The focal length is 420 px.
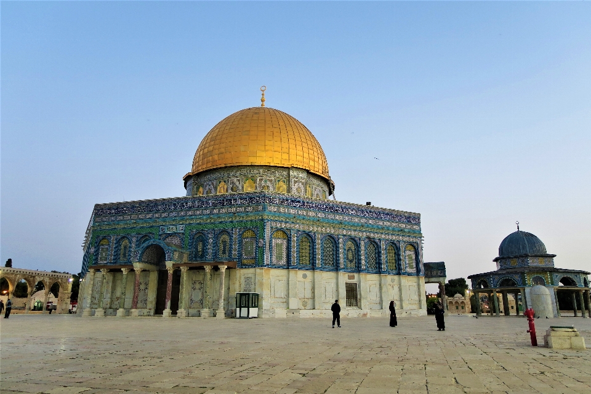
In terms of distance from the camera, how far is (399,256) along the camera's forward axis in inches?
1217

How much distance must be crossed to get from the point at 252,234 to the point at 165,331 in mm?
13274

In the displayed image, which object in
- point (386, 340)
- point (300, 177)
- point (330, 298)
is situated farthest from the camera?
point (300, 177)

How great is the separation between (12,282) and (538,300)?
41.8 metres

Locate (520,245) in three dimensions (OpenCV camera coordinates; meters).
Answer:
(20.03, 4.30, 37.22)

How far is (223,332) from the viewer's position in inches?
516

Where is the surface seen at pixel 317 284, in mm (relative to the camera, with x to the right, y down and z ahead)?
(1408, 5652, 26938)

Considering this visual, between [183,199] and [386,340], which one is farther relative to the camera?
[183,199]

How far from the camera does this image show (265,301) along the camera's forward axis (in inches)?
984

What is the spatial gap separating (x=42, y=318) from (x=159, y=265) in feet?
24.3

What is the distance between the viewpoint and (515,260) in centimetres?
3694

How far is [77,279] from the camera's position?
235ft

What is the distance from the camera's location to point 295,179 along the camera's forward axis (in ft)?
106

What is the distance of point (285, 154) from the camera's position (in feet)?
107

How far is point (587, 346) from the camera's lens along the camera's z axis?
9.07 meters

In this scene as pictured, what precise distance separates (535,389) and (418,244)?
28.2 m

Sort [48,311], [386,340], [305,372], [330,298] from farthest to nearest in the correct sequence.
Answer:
[48,311]
[330,298]
[386,340]
[305,372]

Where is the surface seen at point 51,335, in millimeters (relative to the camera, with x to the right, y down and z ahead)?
(-6764, 3830, 11586)

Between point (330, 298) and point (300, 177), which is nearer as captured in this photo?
point (330, 298)

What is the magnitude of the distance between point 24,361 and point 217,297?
19.5 metres

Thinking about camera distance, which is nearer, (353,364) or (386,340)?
(353,364)

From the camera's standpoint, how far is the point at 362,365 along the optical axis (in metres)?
6.36

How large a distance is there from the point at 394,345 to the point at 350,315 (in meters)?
18.7
